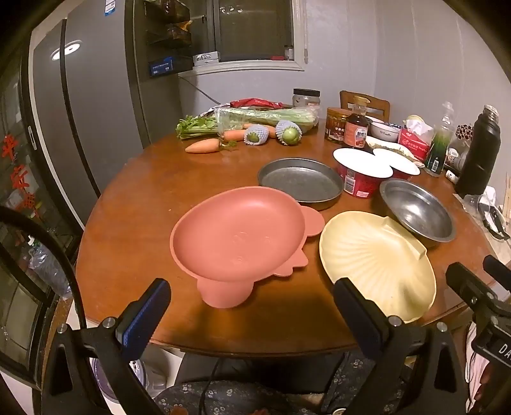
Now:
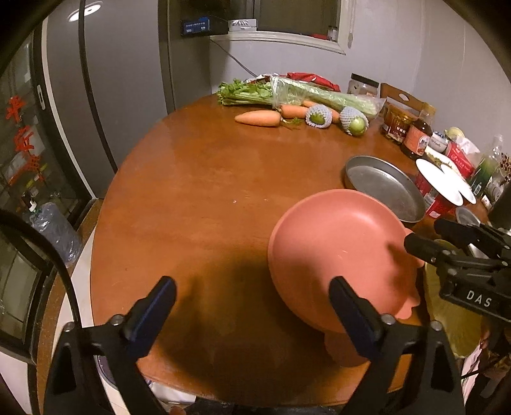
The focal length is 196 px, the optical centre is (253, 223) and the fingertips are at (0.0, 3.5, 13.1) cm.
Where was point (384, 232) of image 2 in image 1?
[282, 213]
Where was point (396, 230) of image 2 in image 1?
[292, 209]
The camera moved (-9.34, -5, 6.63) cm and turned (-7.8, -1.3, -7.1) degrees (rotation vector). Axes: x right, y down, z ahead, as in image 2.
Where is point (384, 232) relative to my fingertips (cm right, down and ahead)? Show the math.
In image 1: (282, 213)
Lens distortion: too large to triangulate
Estimated depth ≈ 17.6 cm
Right of the camera ≈ 14.0 cm
Down from the camera ≈ 1.0 cm
From the fingertips = (right, down, depth) - fingertips = (14.0, 1.0, 17.6) - (0.0, 3.5, 13.1) = (14.0, -2.5, 4.5) cm
Between the fingers? no
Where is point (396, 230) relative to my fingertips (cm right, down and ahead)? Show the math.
In image 1: (292, 209)
Lens distortion: too large to triangulate
Estimated depth ≈ 16.8 cm
Right of the camera ≈ 15.2 cm
Down from the camera ≈ 0.8 cm
From the fingertips = (right, down, depth) - fingertips = (15.2, 0.8, 16.8) - (0.0, 3.5, 13.1) = (15.2, -2.7, 3.7) cm
Between the fingers? no
